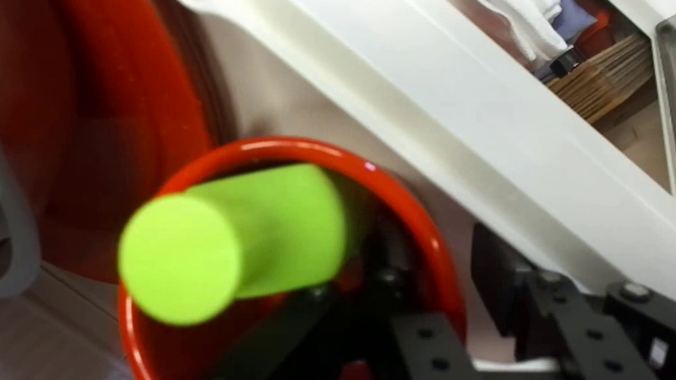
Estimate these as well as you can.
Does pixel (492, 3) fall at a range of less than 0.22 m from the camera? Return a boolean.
false
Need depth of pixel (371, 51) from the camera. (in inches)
4.8 in
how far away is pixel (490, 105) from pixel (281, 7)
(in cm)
6.4 cm
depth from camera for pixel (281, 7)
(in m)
0.119 m
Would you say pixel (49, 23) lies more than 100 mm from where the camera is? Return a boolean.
true
